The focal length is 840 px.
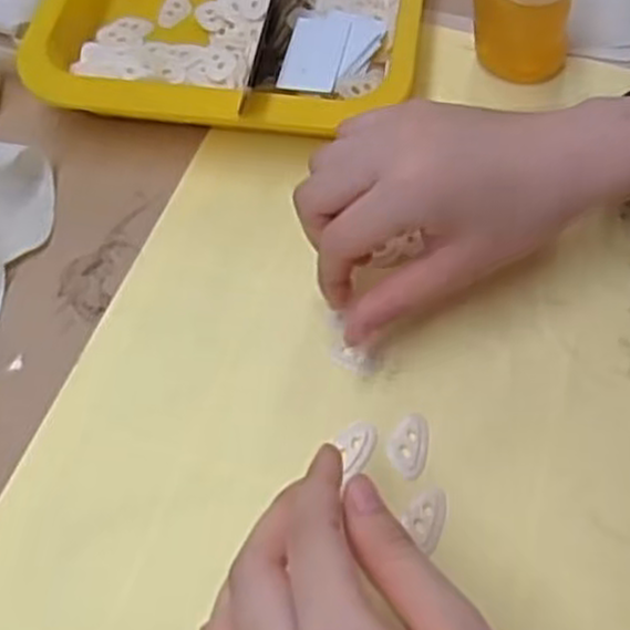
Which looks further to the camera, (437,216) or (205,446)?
(205,446)

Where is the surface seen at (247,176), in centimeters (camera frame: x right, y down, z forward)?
(-3.3, -6.9, 41.8)

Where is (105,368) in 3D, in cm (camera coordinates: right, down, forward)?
(-8.8, 2.0, 39.4)

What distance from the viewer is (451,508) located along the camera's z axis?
1.173ft

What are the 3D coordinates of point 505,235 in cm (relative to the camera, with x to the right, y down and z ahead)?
(7.8, -3.2, 33.8)

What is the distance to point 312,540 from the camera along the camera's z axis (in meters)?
0.273

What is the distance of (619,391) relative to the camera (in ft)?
1.206

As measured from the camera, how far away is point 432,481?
362 mm

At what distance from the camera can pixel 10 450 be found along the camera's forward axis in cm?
38.4

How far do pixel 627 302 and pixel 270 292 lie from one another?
0.542ft

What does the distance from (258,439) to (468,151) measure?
0.151 meters

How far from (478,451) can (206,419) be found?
116 mm

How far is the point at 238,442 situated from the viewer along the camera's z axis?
1.246 feet

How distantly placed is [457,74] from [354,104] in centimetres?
8.7

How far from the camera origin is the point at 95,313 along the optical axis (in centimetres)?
40.9

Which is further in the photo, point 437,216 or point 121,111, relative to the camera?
point 121,111

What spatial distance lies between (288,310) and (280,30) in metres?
0.152

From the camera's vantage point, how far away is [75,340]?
404 millimetres

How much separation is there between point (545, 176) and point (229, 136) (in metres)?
0.166

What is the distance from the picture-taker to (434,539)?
1.159ft
